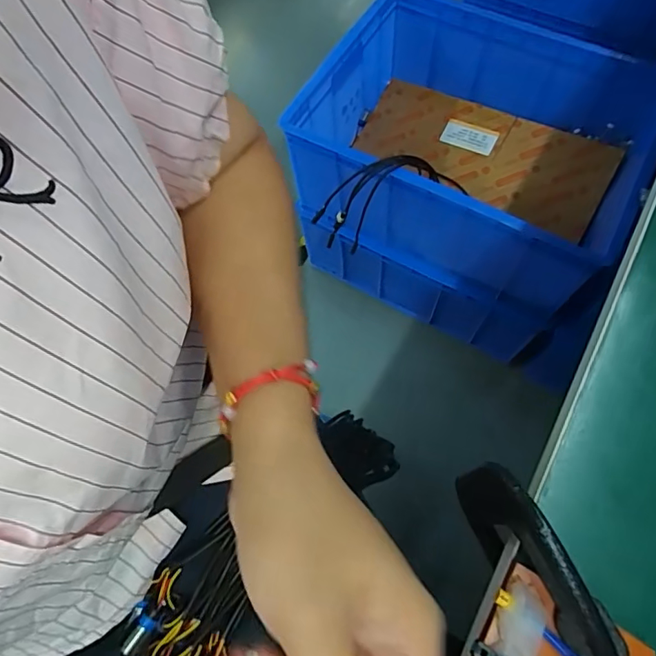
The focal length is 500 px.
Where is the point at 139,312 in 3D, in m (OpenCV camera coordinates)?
(-0.085, -0.007, 0.225)

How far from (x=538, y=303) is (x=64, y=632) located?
72.9cm

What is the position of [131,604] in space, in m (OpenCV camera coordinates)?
(-0.146, 0.205, 0.388)

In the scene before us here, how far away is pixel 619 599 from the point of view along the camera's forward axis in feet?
0.88

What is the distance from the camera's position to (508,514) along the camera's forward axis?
0.903 feet

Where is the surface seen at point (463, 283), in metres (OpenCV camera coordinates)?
(0.241, -0.082, 0.880)

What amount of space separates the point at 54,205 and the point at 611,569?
315 mm

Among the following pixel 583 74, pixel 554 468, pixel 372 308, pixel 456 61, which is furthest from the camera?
pixel 372 308

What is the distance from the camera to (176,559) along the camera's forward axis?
0.40 m

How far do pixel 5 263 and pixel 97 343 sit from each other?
0.05 m

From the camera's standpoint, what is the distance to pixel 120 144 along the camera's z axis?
0.20 meters

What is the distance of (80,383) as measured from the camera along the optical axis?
0.20 m

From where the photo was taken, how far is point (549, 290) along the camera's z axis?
2.505 feet

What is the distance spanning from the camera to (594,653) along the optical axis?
9.65 inches

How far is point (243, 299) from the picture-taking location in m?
0.30

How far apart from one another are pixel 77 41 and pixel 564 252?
0.65m

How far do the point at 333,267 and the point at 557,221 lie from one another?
468 mm

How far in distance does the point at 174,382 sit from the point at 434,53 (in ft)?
3.00

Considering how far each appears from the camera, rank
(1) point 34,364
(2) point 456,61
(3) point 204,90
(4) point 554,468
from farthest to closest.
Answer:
(2) point 456,61 > (4) point 554,468 > (3) point 204,90 > (1) point 34,364

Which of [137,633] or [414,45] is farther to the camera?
[414,45]

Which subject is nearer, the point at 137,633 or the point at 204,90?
the point at 204,90

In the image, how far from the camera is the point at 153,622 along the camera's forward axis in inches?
16.37

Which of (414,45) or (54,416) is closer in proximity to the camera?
(54,416)
